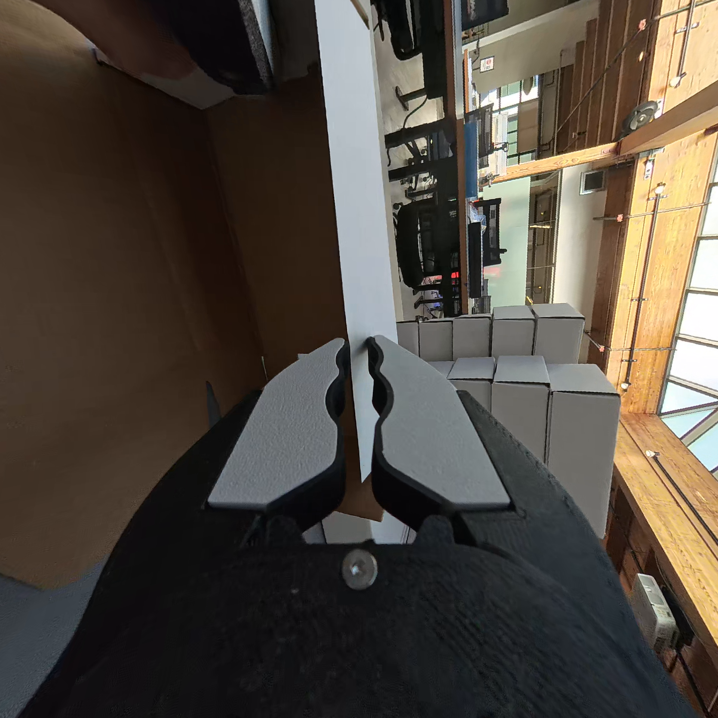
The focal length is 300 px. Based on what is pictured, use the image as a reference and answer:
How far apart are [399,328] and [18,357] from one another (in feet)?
1.475

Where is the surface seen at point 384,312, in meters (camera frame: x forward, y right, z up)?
(0.157, 0.013, 0.024)

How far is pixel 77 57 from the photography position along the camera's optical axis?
0.119m

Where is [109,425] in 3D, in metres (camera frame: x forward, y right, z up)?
(0.127, -0.106, -0.028)

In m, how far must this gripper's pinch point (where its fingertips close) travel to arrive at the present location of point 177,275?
0.102

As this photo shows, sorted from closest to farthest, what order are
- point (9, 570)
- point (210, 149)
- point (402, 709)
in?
point (402, 709)
point (9, 570)
point (210, 149)

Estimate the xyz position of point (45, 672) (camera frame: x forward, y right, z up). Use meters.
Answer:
(0.108, -0.113, -0.112)

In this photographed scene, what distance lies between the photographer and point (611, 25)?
4.956 meters

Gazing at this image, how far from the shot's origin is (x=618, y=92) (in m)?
4.985

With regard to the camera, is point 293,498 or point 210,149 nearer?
point 293,498

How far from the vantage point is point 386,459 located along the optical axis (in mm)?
73

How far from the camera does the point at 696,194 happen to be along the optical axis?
469.5cm

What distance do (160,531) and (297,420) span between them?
37 millimetres

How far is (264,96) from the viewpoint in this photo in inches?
5.41

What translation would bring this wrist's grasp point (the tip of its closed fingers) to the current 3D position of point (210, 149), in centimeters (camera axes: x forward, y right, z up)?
(2.8, -8.6, 11.3)

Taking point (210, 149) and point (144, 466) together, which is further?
point (210, 149)

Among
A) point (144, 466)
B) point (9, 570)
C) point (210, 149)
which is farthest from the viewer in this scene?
point (210, 149)

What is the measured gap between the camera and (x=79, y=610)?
0.117m

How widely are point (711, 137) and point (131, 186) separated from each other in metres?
7.485

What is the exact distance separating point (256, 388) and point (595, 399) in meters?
0.299

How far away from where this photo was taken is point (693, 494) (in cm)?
427.2

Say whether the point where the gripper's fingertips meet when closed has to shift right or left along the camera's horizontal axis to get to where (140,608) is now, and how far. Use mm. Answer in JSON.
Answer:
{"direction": "left", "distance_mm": 35}

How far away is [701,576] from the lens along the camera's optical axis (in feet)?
11.052

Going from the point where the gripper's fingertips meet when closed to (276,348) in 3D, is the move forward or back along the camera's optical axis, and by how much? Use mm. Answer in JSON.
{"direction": "forward", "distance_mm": 58}

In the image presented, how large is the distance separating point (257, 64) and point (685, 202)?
739.0 cm

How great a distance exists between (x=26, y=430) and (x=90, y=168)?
10.4 cm

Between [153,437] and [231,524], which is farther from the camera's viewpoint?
[153,437]
